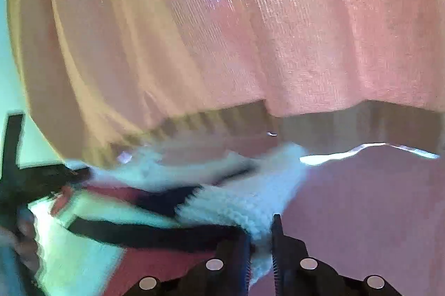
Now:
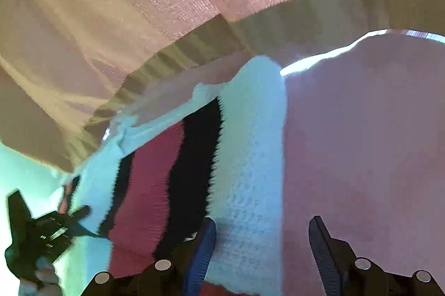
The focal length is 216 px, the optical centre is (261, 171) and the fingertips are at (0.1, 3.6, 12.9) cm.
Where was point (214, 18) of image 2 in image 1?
[258, 102]
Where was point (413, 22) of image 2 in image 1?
[404, 139]
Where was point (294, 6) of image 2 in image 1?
[321, 116]
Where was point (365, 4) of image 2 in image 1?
[373, 122]
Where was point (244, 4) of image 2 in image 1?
[287, 107]
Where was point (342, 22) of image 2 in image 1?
[352, 134]
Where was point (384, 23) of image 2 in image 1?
[383, 138]
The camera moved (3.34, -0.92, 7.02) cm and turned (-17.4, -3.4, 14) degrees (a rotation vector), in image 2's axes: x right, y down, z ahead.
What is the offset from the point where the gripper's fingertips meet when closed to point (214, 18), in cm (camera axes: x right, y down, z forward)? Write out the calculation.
Match in image 1: (258, 102)
Lens distortion: too large to triangulate
Estimated depth: about 22.7 cm
Right of the camera: about -6.2 cm
Down from the camera: about -20.3 cm
Offset = (right, down, depth) - fingertips = (-6.2, -20.3, 22.7) - (0.1, 3.6, 12.9) = (-6.3, -23.9, 9.8) cm
Would closing now pinch that exact spot? no
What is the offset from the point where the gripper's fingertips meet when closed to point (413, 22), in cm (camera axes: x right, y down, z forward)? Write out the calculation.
Match in image 1: (404, 139)
Lens distortion: too large to triangulate
Estimated depth: about 14.8 cm
Right of the camera: about 16.6 cm
Down from the camera: about -16.4 cm
Offset = (right, down, depth) - fingertips = (16.6, -16.4, 14.8) - (0.1, 3.6, 12.9) = (16.5, -20.0, 1.9) cm
Would closing now pinch that exact spot? no
